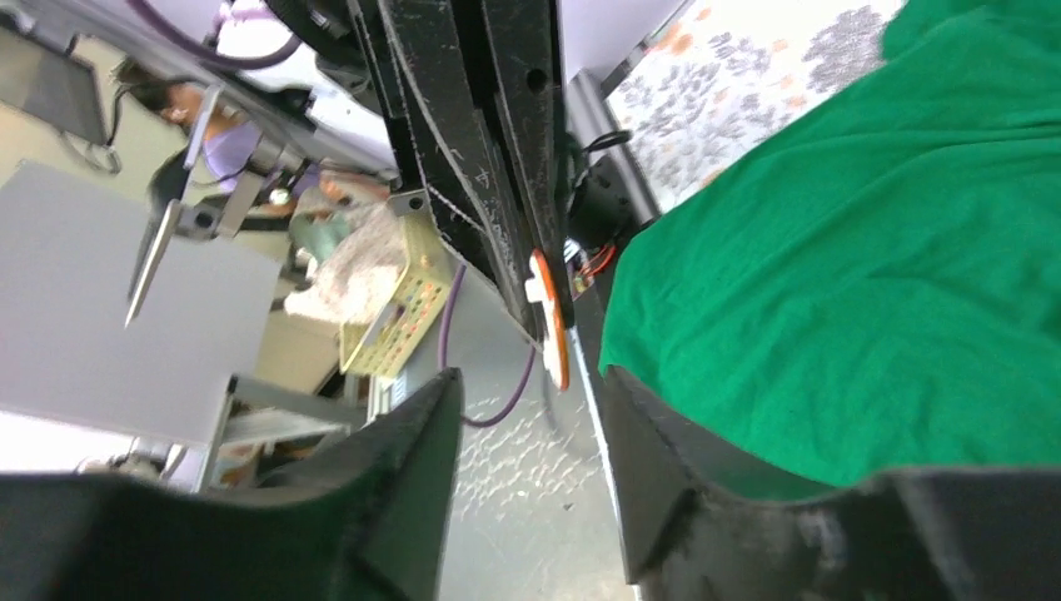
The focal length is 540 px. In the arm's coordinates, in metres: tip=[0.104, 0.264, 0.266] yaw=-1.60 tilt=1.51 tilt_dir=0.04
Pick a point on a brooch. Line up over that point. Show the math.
Brooch: pixel (549, 331)
Where the gripper would land: (899, 517)
Error right in the image ~ -0.003 m
Error up in the image ~ 0.019 m
Image right, in the arm's axes = (cos(yaw), sin(yaw)) = (cos(-1.60), sin(-1.60)) = (-0.029, -1.000)
Image up, in the arm's axes = (-sin(yaw), cos(yaw)) = (1.000, -0.029)
Move = error right * image right + error up * image up = -0.003 * (-0.029, -1.000) + 0.019 * (1.000, -0.029) = (0.019, 0.002) m
Target = tip + move = (0.104, 0.264) + (0.019, 0.002) = (0.123, 0.266) m
Length of the move = sqrt(0.019**2 + 0.002**2) = 0.019 m
Lined up before moving (within 0.02 m)? 0.019 < 0.02, so yes
